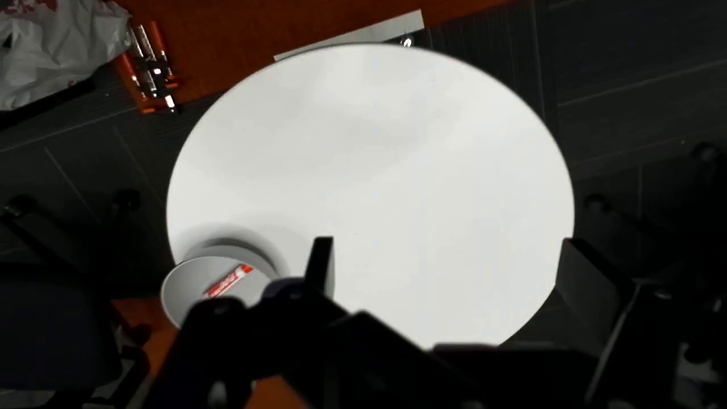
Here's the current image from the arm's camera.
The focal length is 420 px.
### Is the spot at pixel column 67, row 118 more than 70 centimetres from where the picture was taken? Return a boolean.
True

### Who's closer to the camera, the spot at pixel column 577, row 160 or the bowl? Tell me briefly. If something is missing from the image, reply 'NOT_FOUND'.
The bowl is closer to the camera.

